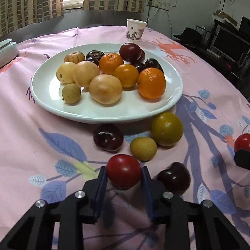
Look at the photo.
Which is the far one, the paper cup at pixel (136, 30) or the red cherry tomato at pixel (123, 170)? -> the paper cup
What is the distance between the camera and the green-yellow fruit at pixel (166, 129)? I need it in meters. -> ~0.135 m
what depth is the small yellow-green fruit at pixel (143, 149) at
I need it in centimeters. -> ~13.2 cm
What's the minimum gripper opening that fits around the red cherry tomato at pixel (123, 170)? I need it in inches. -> ~1.2 in
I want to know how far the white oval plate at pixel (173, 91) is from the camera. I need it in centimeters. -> ~19.0 cm
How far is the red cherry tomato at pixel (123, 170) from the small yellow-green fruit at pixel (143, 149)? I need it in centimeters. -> ~3.5 cm
